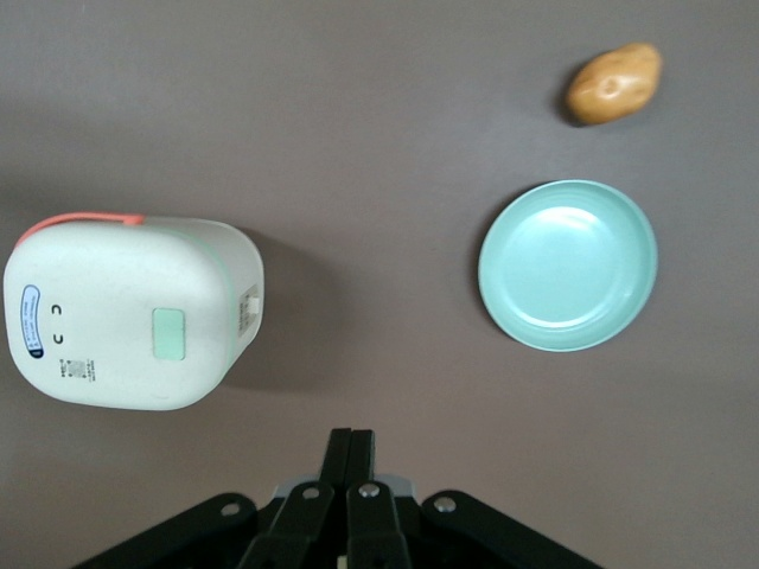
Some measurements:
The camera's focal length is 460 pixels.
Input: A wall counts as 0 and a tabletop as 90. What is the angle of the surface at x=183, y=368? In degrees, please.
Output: Roughly 79°
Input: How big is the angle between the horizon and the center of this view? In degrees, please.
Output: Roughly 78°
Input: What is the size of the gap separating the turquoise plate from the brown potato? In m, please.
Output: Roughly 0.059m
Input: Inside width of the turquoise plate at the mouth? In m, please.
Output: Roughly 0.186m
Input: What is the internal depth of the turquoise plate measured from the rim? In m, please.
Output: Roughly 0.015m
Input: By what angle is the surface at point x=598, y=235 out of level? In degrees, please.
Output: Roughly 2°
